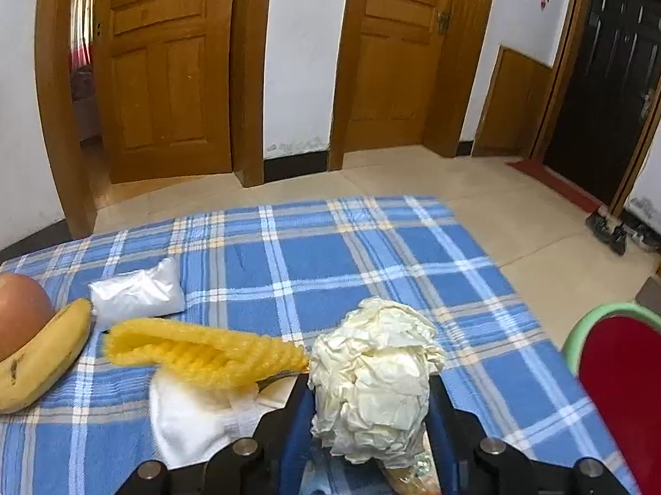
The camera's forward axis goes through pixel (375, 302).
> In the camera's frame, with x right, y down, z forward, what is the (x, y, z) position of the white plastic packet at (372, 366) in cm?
[0.0, 2.0, 9.8]
